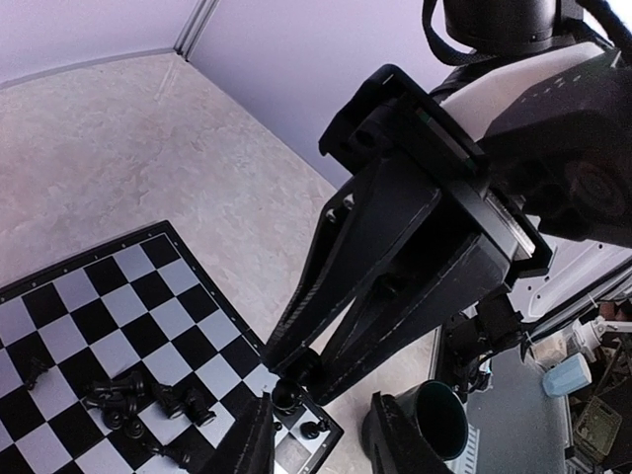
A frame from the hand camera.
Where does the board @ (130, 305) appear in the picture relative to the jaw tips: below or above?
Above
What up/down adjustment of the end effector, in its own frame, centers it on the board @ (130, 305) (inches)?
down: 3.2
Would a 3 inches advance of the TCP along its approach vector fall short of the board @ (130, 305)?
Yep
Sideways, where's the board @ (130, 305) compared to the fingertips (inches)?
left: 6.3
